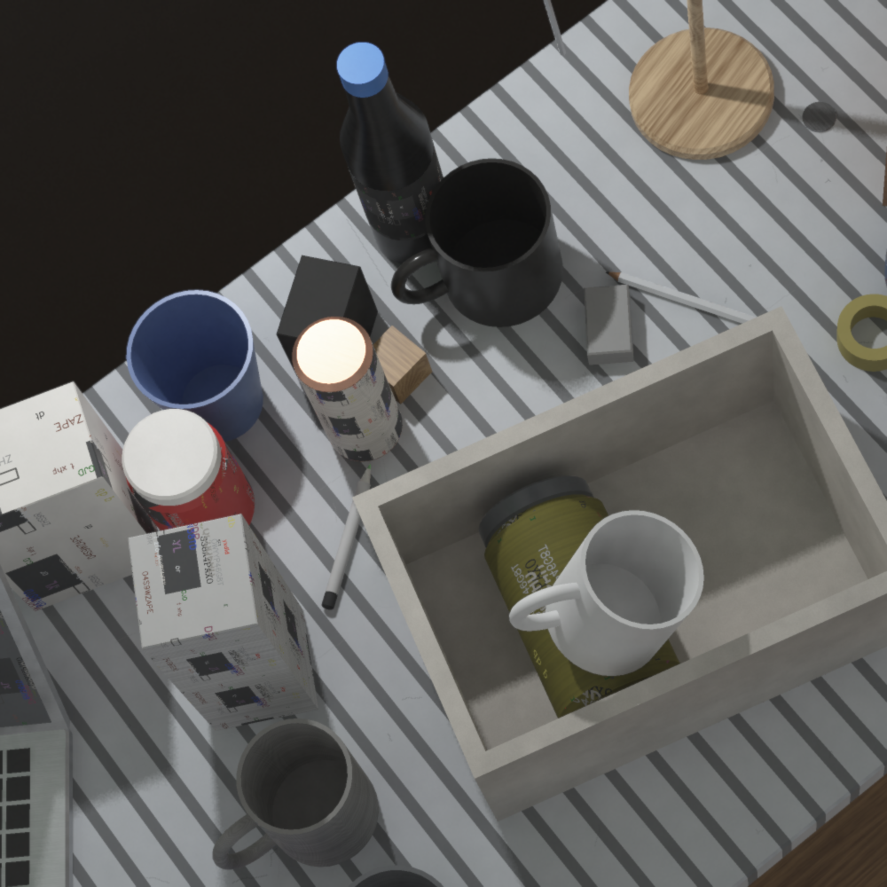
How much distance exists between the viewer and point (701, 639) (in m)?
1.552

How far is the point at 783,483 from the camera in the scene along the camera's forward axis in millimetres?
1583

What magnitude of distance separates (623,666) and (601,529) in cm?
9.0

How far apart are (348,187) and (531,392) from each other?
2.694 feet

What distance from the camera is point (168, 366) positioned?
164.1cm

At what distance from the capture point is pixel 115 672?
5.258 feet

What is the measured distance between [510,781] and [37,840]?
0.329 meters

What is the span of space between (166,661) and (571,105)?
54.2cm

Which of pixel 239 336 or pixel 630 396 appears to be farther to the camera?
pixel 239 336

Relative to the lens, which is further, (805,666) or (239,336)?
(239,336)

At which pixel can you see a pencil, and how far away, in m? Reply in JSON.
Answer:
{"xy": [681, 297], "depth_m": 1.639}

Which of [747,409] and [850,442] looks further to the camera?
[747,409]

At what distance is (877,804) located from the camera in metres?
2.165

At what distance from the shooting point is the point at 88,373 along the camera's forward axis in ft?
7.732

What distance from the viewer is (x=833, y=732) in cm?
152.0

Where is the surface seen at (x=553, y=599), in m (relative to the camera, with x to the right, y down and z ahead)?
(0.065, 0.092, 1.395)

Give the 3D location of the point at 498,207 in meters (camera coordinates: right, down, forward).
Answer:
(0.039, -0.167, 1.666)

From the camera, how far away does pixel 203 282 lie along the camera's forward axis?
236.7 centimetres

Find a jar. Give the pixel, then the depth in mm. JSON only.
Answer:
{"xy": [184, 471], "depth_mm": 1529}
